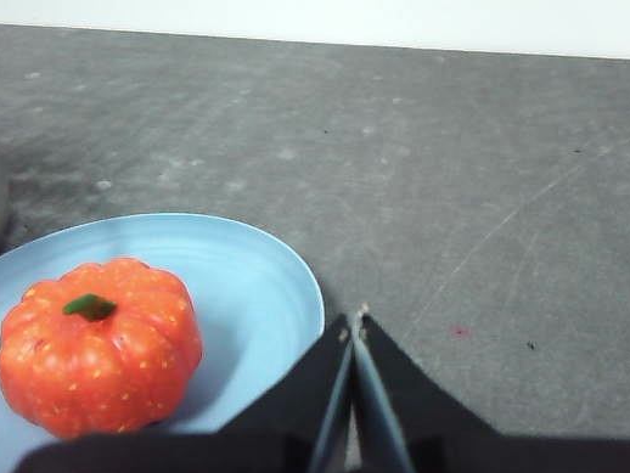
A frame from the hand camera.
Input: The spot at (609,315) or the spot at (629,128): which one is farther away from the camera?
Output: spot at (629,128)
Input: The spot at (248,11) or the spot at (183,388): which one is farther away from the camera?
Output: spot at (248,11)
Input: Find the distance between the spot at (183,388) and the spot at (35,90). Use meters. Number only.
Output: 0.491
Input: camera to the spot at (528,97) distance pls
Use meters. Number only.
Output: 0.564
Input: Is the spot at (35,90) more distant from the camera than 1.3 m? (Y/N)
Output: N
